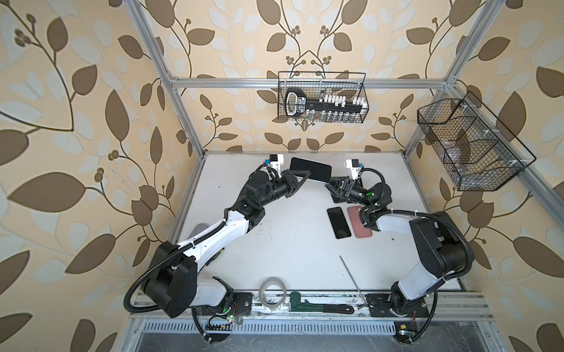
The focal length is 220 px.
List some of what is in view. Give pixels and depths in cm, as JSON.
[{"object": "middle phone in pink case", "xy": [340, 228], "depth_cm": 93.3}, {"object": "black socket set holder", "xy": [296, 104], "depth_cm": 85.2}, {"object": "clear tape roll", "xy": [273, 307], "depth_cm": 72.7}, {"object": "thin metal rod", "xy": [364, 302], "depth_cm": 75.4}, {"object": "green black pipe wrench", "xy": [295, 305], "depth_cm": 73.9}]
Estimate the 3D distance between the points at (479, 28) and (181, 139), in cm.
129.3
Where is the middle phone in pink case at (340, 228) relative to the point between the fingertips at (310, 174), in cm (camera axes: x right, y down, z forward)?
14.9, 23.7, 20.3
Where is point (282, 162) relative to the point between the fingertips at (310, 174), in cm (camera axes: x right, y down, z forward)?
-9.4, -3.9, -1.1
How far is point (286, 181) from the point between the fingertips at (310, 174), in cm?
10.7
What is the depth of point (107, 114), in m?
0.639
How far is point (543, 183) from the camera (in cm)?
57.3
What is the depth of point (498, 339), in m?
0.696
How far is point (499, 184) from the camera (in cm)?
66.7
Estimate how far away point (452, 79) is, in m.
0.894
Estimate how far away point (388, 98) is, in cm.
100.4
